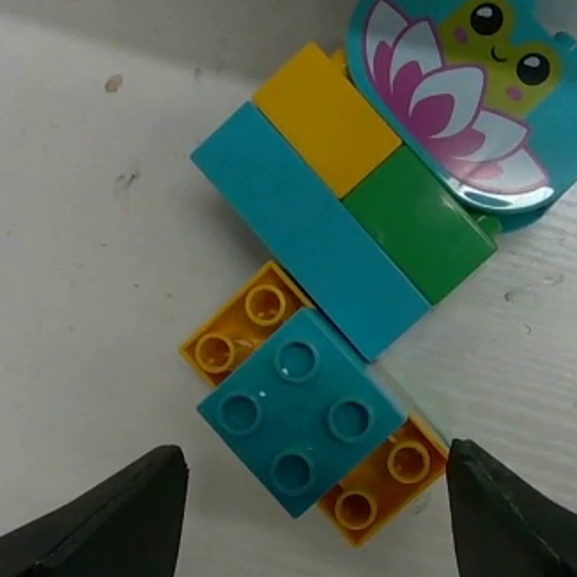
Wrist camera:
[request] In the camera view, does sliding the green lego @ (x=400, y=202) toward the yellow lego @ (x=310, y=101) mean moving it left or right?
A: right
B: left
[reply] B
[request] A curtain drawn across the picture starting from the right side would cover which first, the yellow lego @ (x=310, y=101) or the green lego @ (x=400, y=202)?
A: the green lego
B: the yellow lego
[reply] A
